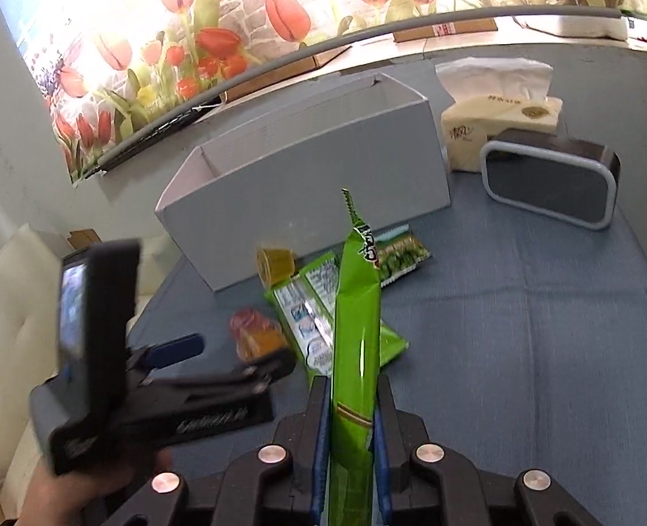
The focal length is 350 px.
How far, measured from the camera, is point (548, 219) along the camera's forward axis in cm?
28.2

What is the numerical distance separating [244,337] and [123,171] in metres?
0.802

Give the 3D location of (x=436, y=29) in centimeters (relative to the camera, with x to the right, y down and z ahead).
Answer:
(21.5, -47.8, 56.0)

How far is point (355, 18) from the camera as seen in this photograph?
44.1 cm

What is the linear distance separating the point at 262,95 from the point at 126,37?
12.77 inches

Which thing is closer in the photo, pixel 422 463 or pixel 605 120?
pixel 422 463

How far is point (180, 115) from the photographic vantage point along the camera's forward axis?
61.1cm

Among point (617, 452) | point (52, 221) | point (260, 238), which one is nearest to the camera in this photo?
point (617, 452)

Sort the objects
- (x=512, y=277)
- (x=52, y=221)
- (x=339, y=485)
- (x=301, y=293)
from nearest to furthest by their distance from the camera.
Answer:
1. (x=339, y=485)
2. (x=512, y=277)
3. (x=301, y=293)
4. (x=52, y=221)

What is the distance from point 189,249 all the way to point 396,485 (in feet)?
1.106

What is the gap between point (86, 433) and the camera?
0.116 m

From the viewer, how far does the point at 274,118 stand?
470 millimetres

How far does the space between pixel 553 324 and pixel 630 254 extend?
0.377ft

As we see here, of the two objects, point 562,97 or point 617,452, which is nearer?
point 617,452

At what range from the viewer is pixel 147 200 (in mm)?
871

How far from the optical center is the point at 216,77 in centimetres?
54.7

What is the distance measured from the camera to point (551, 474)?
0.450 ft

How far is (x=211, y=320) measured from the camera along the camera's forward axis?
355 mm

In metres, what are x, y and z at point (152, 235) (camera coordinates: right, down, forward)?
(-0.518, -0.093, 0.967)

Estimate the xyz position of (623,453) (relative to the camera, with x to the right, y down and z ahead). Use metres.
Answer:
(0.174, 0.106, 0.122)

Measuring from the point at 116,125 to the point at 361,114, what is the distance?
0.563 m

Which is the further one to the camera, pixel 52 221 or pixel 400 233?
pixel 52 221

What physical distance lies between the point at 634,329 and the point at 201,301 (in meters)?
0.424
